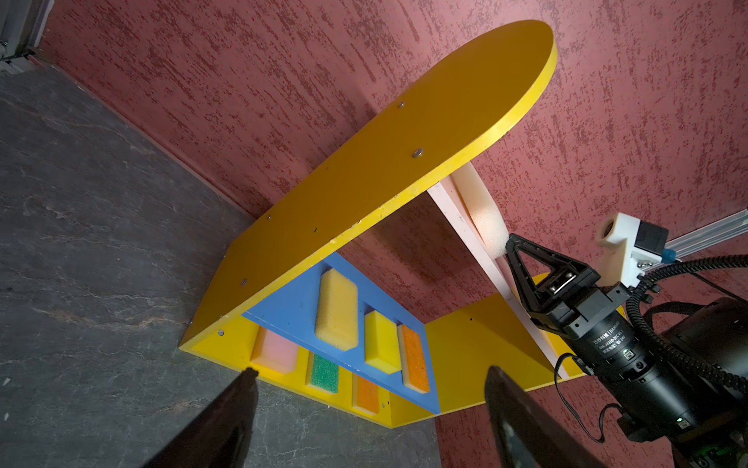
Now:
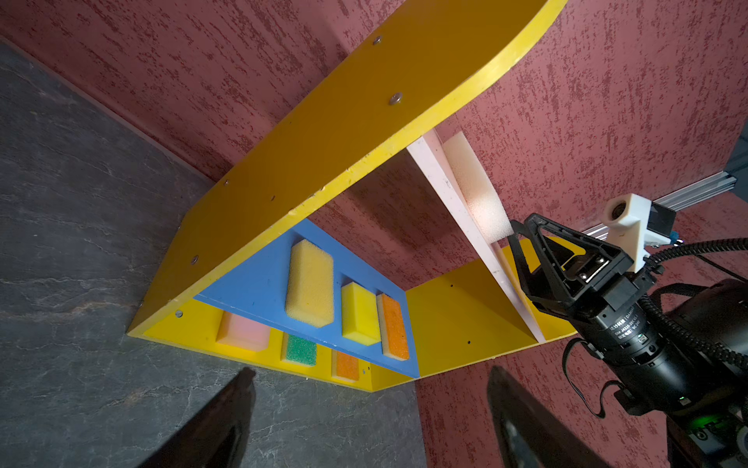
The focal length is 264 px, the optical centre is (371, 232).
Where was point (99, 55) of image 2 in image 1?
[176, 116]
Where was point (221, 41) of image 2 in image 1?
[272, 103]
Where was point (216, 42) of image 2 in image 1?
[267, 104]
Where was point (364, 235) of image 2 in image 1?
[385, 268]
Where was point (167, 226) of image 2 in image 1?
[215, 255]
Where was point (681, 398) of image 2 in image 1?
moved
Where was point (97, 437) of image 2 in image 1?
[150, 439]
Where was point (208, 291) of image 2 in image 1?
[254, 309]
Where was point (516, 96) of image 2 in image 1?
[525, 142]
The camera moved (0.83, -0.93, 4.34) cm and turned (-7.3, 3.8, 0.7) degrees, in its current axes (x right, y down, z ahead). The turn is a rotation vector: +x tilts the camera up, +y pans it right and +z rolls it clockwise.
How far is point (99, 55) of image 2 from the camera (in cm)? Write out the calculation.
In image 1: (176, 116)
Lens distortion: small, but non-square pixels can throw off triangulation
Depth by eye ~ 39.1 cm
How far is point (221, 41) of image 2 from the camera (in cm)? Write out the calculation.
In image 1: (272, 103)
Lens distortion: small, but non-square pixels can throw off triangulation
Depth by eye ~ 38.8 cm
